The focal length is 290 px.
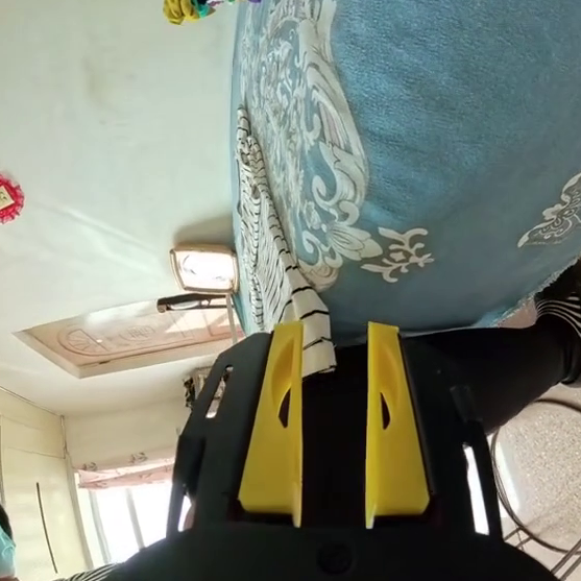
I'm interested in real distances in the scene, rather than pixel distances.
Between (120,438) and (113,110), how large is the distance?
410.2 cm

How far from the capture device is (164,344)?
290.6 centimetres

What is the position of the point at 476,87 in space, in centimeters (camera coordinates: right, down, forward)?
(8.9, -11.0, 11.3)

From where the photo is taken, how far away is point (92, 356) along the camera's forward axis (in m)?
2.72

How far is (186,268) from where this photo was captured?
1757 mm

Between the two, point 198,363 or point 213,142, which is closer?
point 213,142

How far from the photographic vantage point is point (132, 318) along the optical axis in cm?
234.1

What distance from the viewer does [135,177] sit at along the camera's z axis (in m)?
1.25

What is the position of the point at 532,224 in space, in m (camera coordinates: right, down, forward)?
(0.208, -0.067, 0.200)

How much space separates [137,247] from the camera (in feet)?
5.29

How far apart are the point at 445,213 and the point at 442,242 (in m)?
0.03

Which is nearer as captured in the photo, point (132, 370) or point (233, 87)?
point (233, 87)

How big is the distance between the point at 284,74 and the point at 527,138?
0.25 meters

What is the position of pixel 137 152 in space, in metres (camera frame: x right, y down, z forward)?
(-0.682, -0.617, 1.153)

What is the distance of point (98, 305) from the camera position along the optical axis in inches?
76.22

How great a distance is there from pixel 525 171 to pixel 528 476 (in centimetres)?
97.3

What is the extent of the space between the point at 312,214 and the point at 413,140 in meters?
0.11

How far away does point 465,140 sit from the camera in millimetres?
138

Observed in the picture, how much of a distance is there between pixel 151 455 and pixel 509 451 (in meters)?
4.17

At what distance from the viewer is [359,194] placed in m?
0.19

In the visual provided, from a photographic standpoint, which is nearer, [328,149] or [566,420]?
[328,149]

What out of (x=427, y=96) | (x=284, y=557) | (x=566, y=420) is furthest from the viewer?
(x=566, y=420)

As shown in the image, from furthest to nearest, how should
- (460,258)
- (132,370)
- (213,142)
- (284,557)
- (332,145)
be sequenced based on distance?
(132,370), (213,142), (460,258), (332,145), (284,557)
